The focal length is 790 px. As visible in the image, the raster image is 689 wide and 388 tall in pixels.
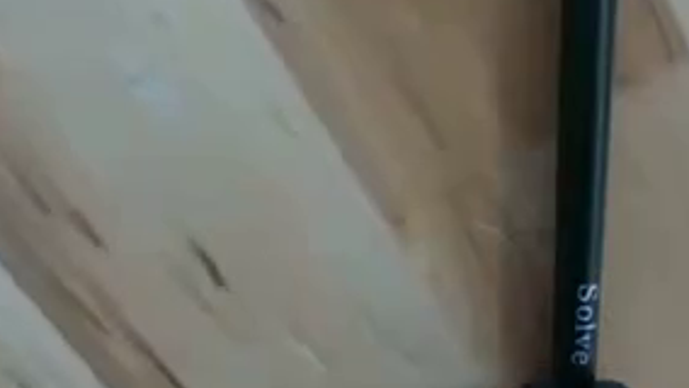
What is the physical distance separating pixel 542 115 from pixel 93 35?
0.053m

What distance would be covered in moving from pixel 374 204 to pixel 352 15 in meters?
0.023

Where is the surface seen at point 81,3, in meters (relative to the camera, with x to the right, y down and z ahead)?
(-0.029, -0.021, 0.100)

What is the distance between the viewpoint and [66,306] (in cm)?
10.9

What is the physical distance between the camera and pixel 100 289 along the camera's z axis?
10.8cm

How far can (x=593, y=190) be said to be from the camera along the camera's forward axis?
9.5cm

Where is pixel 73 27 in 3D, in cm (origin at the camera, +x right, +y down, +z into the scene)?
(-3.0, -1.9, 10.0)

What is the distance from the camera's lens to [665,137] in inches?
3.80

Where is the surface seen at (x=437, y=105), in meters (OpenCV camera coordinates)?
(0.012, -0.011, 0.098)

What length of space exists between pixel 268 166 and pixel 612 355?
5.3 centimetres

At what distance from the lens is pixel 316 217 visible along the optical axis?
103 mm

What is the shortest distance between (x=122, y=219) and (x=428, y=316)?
4.0 cm

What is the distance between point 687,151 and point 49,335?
0.086 m

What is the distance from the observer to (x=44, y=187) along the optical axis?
10.5cm

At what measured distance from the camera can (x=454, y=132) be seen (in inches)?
3.90

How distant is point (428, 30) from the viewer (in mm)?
96

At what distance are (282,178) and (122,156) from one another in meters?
0.019

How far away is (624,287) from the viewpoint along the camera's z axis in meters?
0.102
